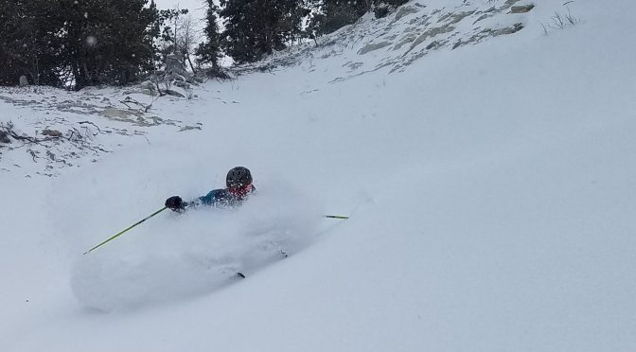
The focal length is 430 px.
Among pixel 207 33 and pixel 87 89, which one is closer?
pixel 87 89

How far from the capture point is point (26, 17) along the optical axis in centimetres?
1619

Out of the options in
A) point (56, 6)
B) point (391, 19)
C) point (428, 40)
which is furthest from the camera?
point (391, 19)

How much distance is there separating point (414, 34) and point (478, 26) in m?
4.11

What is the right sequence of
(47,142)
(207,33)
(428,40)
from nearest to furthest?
1. (47,142)
2. (428,40)
3. (207,33)

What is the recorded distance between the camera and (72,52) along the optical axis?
1786 centimetres

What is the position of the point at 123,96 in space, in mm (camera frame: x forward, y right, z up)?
(14398, -6553, 2694)

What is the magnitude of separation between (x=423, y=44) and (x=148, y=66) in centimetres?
1410

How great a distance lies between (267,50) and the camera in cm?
2842

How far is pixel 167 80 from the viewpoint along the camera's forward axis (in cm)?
1686

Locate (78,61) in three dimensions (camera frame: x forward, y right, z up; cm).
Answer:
(1800, -1011, 480)

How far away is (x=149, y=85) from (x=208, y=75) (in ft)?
15.4

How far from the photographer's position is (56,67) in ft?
65.5

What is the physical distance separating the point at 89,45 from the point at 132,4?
397 cm

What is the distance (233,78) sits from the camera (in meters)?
20.1

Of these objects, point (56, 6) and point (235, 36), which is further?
point (235, 36)

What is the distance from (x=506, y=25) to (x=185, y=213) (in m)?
9.08

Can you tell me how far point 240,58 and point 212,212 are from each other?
26051mm

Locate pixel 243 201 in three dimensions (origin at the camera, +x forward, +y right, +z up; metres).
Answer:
(4.96, -0.86, -0.29)

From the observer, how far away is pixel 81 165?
8.97 metres

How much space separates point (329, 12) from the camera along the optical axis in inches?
1065

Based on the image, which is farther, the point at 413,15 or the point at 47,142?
the point at 413,15

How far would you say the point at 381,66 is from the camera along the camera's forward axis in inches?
556
